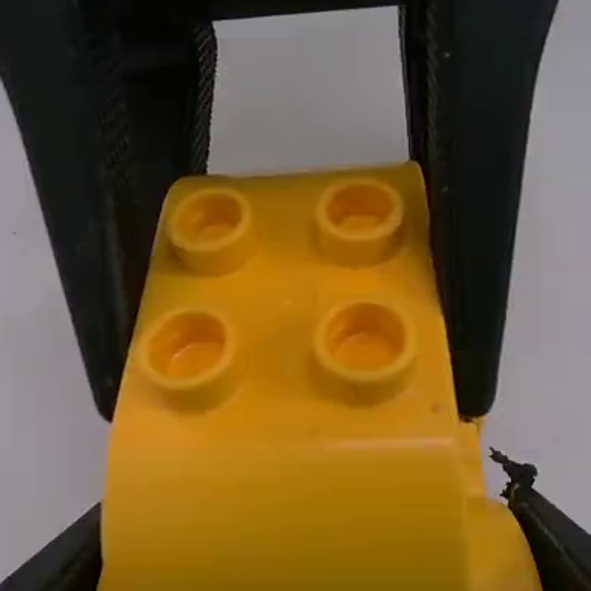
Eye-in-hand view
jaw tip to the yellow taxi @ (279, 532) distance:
4 centimeters
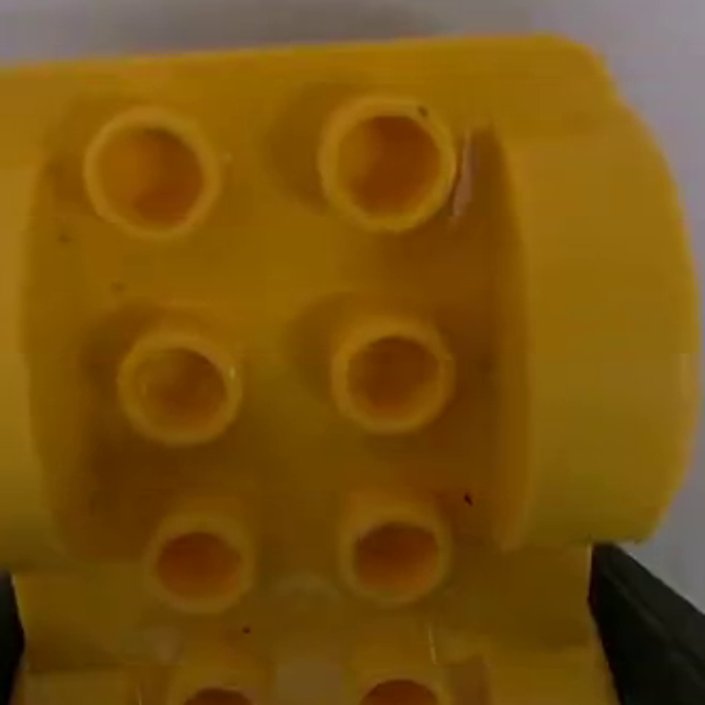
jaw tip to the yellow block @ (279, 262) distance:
5 centimeters
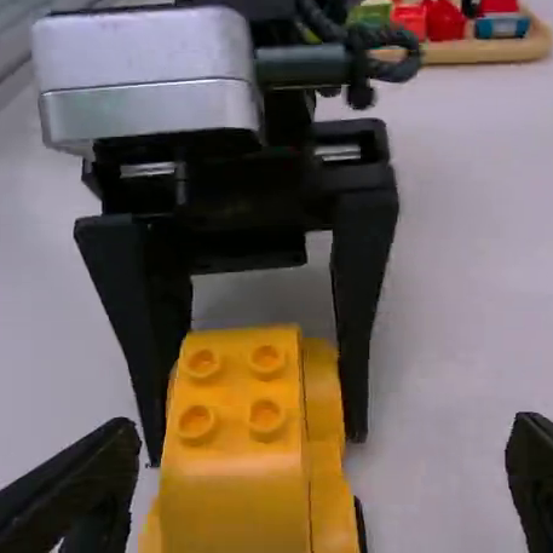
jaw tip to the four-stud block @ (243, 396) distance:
3 centimeters
